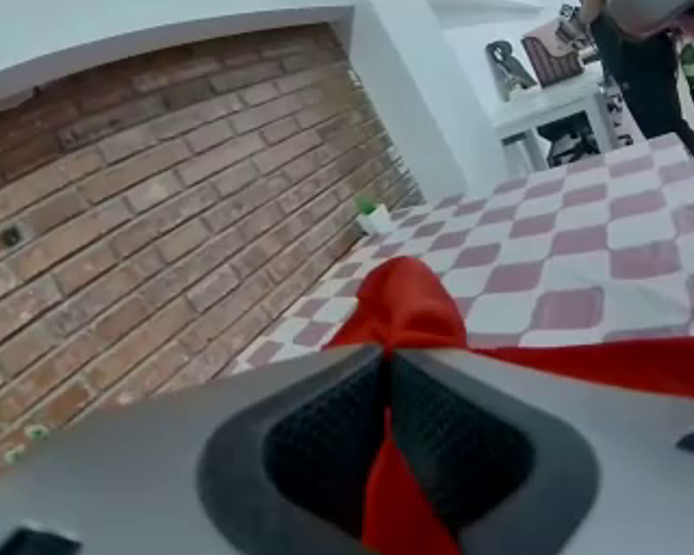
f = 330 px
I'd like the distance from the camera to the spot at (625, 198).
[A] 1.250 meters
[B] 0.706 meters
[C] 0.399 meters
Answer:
[C] 0.399 meters
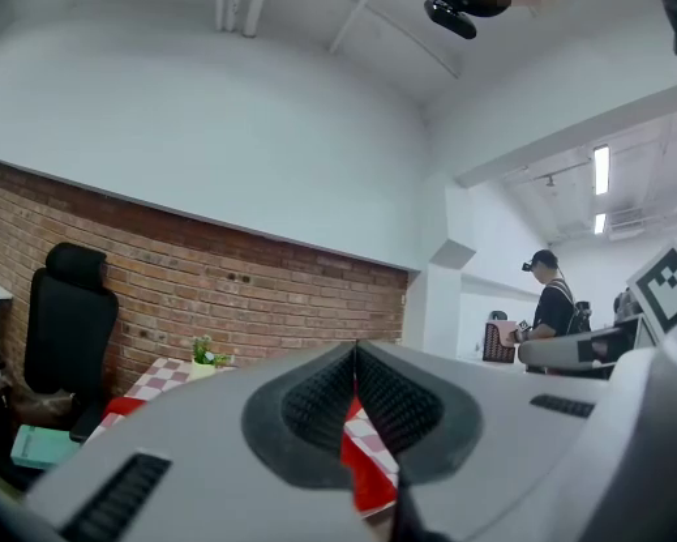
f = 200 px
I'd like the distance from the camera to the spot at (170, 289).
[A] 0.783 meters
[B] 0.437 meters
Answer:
[A] 0.783 meters
